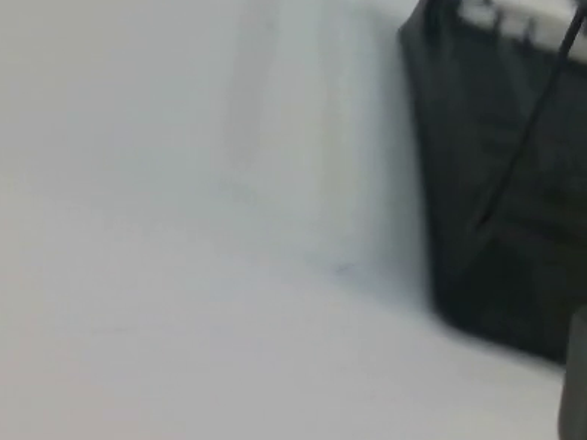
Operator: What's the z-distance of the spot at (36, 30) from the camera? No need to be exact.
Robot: 20 inches
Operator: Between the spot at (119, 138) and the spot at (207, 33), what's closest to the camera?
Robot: the spot at (119, 138)
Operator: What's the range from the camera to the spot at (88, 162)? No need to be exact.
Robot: 17 inches
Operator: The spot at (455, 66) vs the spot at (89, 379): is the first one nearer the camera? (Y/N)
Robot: N
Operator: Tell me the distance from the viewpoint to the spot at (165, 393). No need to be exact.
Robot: 13 inches
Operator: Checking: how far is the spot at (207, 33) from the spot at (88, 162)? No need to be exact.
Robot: 7 inches
